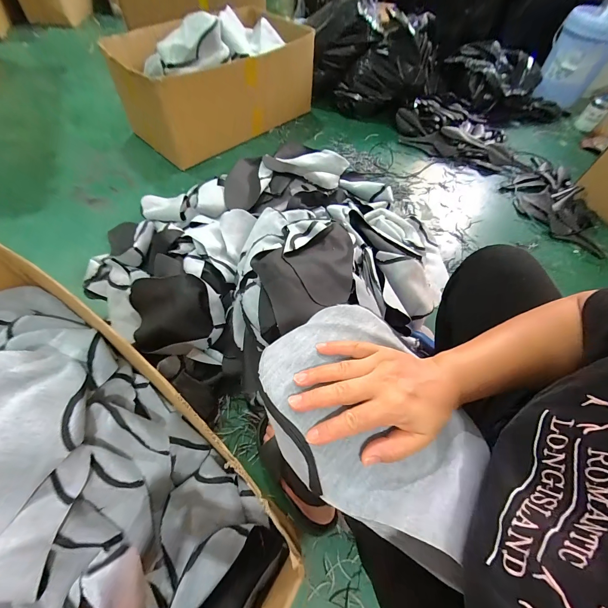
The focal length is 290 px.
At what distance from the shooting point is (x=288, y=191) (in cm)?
105.7

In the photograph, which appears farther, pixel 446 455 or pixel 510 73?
pixel 510 73

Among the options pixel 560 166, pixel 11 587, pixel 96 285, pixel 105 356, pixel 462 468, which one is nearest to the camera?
pixel 462 468

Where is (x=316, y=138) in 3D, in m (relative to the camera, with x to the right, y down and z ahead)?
(0.059, -0.797, 1.418)

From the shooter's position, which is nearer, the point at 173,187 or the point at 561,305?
the point at 561,305

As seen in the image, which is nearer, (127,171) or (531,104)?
(127,171)

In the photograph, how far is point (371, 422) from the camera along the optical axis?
26.6cm

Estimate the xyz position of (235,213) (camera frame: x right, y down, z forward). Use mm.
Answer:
(-201, -266, 866)

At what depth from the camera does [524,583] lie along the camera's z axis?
7.02 inches

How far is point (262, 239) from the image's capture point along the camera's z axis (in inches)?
29.83

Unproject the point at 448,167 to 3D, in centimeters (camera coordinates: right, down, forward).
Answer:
(66.5, -62.8, 136.0)

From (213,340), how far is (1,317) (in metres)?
0.408

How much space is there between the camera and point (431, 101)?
1.401 meters

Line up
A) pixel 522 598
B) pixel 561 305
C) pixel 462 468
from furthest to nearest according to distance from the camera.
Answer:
1. pixel 561 305
2. pixel 462 468
3. pixel 522 598

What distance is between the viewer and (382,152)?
137.7cm

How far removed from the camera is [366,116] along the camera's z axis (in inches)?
59.11

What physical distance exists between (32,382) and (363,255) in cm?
74.2

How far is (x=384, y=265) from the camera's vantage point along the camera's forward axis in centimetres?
85.2

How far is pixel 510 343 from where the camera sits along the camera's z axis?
0.316 metres

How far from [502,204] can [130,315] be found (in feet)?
4.703

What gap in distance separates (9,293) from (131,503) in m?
0.495

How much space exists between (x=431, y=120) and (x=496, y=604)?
1679mm

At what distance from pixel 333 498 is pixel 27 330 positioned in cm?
64.8
